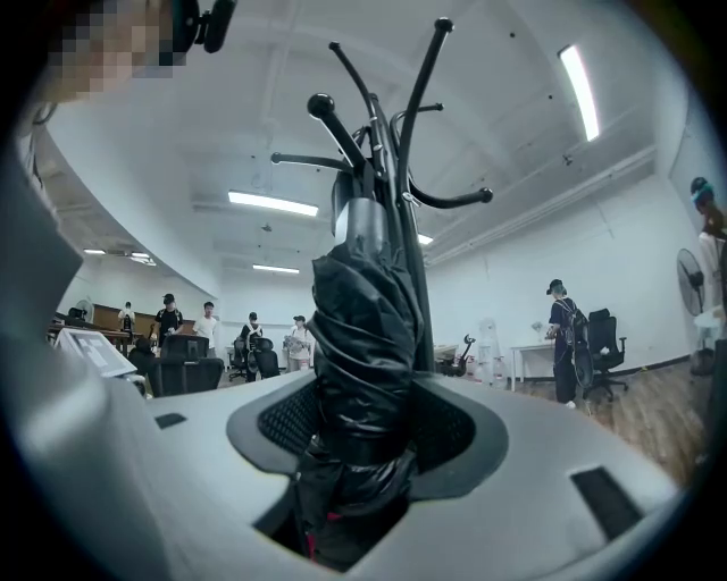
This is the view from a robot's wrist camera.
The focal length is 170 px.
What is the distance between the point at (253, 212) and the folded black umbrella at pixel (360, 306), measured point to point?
4.12 m
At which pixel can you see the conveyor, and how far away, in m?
I'd need a view that shows the conveyor, and this one doesn't.
